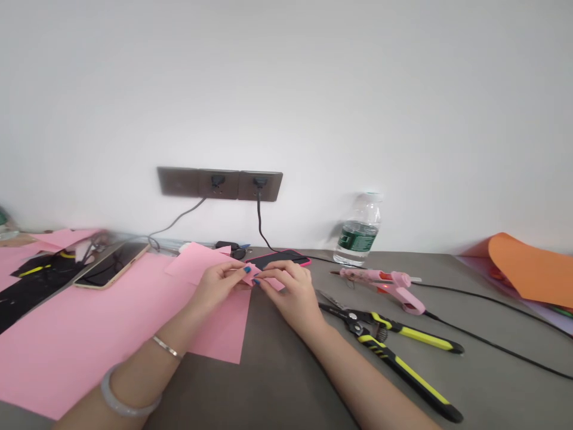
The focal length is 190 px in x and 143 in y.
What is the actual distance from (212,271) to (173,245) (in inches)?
8.07

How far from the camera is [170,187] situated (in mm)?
346

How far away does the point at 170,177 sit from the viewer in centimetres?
33.1

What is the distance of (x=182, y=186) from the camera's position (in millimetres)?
351

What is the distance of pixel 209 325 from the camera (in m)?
0.250

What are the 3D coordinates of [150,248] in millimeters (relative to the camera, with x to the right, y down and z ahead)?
(-325, 109, 380)

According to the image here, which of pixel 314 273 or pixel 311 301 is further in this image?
pixel 314 273

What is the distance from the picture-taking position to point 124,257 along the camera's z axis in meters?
0.410

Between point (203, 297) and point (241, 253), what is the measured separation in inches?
7.93

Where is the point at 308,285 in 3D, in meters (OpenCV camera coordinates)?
(0.030, 0.144, 0.311)

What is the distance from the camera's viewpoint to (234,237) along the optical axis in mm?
485

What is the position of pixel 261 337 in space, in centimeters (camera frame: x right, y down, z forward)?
(-3.8, 24.8, 28.5)

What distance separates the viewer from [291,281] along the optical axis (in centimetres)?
29.4

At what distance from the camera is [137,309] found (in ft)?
0.806

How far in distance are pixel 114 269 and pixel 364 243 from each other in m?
0.596

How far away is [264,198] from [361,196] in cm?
19.8

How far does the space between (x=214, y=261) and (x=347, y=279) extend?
0.272 m

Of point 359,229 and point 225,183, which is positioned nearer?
point 225,183

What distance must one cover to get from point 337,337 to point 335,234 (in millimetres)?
289

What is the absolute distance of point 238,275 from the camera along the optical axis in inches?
11.85

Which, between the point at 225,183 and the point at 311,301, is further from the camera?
the point at 225,183
